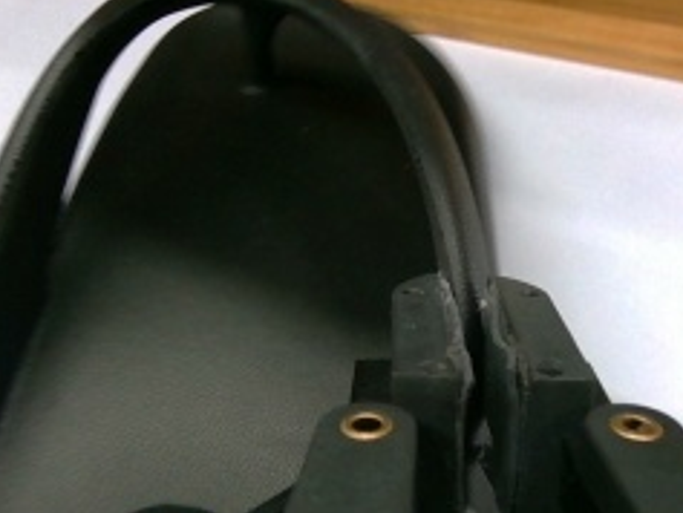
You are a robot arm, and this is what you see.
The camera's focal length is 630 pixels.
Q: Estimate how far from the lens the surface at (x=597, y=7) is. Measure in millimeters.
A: 249
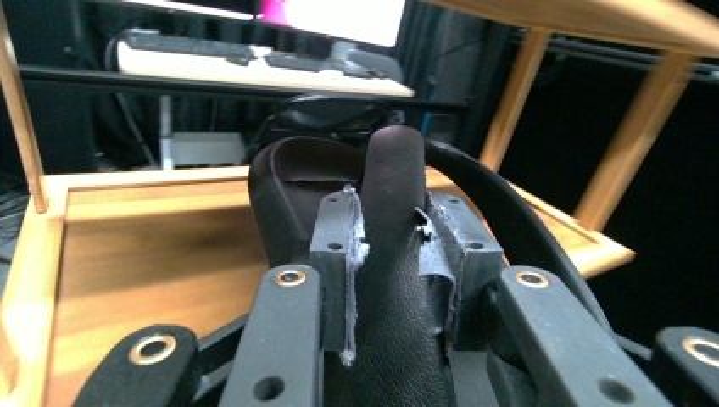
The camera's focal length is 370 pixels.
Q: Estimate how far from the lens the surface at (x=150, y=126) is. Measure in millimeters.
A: 1665
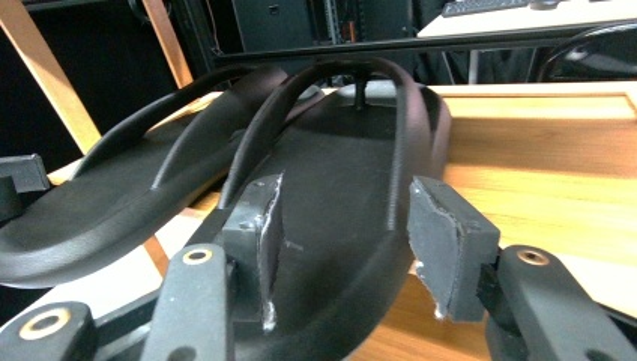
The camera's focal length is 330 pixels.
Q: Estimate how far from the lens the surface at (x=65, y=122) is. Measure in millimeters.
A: 303
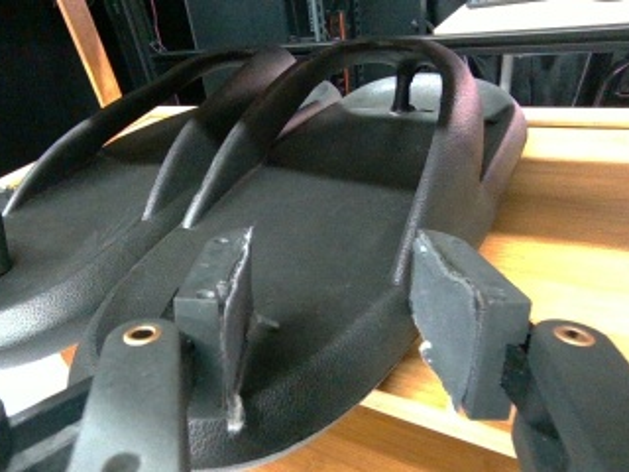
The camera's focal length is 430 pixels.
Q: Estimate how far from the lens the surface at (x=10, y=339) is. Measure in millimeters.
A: 137
